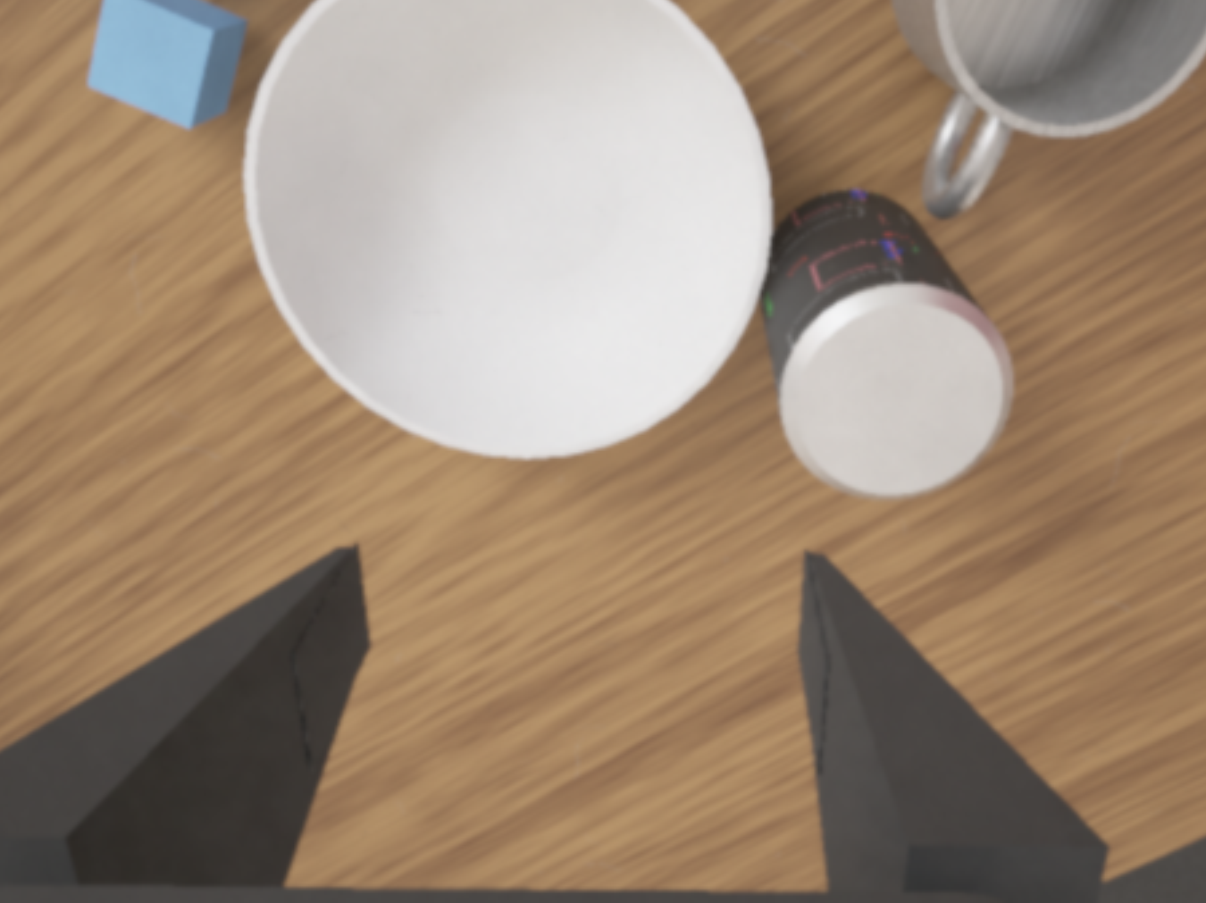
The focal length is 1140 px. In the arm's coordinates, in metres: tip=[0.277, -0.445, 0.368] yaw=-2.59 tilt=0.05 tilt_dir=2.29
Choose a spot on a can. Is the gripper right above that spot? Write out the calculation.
Can: at (880, 349)
Spot straight below the gripper: (642, 187)
Offset right in the image ≈ 0.069 m
Offset up in the image ≈ -0.016 m
Image right, in the arm's axes = (cos(yaw), sin(yaw)) = (cos(-2.59), sin(-2.59)) = (-0.852, -0.524)
Image up, in the arm's axes = (-sin(yaw), cos(yaw)) = (0.524, -0.852)
Move = offset right × image right + offset up × image up = 0.069 × (-0.852, -0.524) + (-0.016) × (0.524, -0.852) = (-0.067, -0.023) m
New position = tip + move = (0.277, -0.445) + (-0.067, -0.023) = (0.210, -0.468) m
Length of the move = √((-0.067)² + (-0.023)²) = 0.071 m
Lined up (within 0.02 m)? 0.071 ≥ 0.02, so no
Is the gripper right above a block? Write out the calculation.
Block: at (167, 52)
Spot straight below the gripper: (642, 187)
Offset right in the image ≈ -0.148 m
Offset up in the image ≈ 0.046 m
Image right, in the arm's axes = (cos(yaw), sin(yaw)) = (cos(-2.59), sin(-2.59)) = (-0.852, -0.524)
Image up, in the arm's axes = (-sin(yaw), cos(yaw)) = (0.524, -0.852)
Move = offset right × image right + offset up × image up = -0.148 × (-0.852, -0.524) + 0.046 × (0.524, -0.852) = (0.150, 0.038) m
New position = tip + move = (0.277, -0.445) + (0.150, 0.038) = (0.427, -0.407) m
Length of the move = √(0.150² + 0.038²) = 0.155 m
Lined up (within 0.02 m)? 0.155 ≥ 0.02, so no
